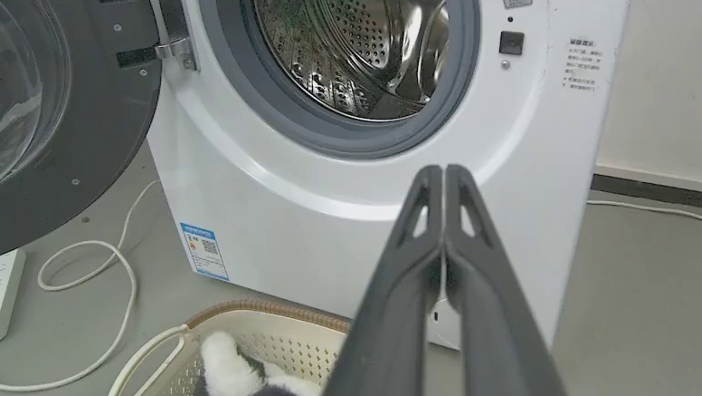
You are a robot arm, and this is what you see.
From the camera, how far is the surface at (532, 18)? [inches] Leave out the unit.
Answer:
14.5
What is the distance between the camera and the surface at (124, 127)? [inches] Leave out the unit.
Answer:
22.6
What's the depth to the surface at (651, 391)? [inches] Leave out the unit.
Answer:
23.1
